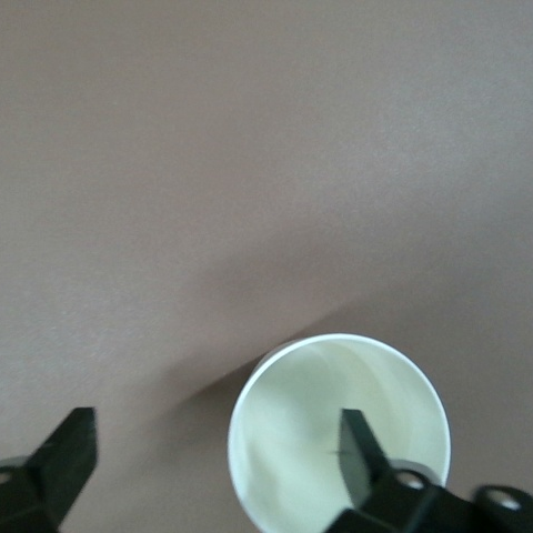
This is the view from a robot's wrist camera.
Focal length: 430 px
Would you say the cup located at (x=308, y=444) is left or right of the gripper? Right.
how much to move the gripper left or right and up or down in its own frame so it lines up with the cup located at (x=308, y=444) Right by 1.7 in; down by 1.3 in.
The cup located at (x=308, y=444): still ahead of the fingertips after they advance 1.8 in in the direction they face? Yes.
